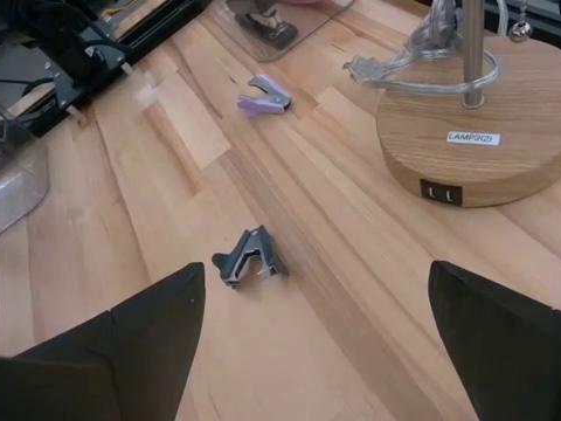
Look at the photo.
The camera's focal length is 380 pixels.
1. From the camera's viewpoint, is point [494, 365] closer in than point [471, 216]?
Yes.
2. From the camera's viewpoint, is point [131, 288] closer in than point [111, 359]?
No.
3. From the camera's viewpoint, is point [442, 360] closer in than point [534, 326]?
No.
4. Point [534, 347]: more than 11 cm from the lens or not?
No.
